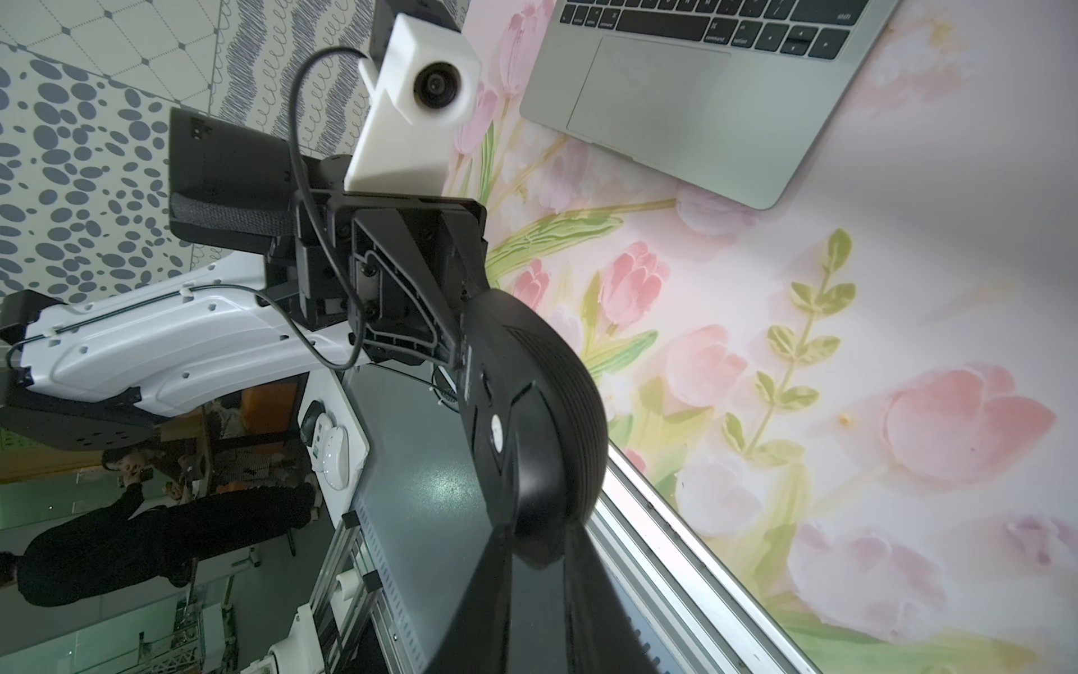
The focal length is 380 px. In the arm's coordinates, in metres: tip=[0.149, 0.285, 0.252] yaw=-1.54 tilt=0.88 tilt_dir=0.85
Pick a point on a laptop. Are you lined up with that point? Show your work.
Laptop: pixel (705, 87)
Where the gripper would land, going straight down: (543, 541)
Offset right in the picture ~ -0.024 m, after correcting for the viewing angle (in raw pixels, the point is right of the landing spot)
Offset up in the picture ~ 0.251 m
Picture right, in the arm's axes = (cos(yaw), sin(yaw)) = (cos(-1.54), sin(-1.54)) = (0.031, -1.000)
Picture up, in the arm's axes = (-sin(yaw), cos(yaw)) = (1.000, 0.031)
Move = offset right * picture right + offset up * picture up = -0.024 * (0.031, -1.000) + 0.251 * (1.000, 0.031) = (0.250, 0.032) m
Goal = tip + move = (0.149, 0.285) + (0.250, 0.032) = (0.399, 0.317) m
Length of the move = sqrt(0.250**2 + 0.032**2) = 0.252 m
Lined up (within 0.02 m)? 0.252 >= 0.02, so no
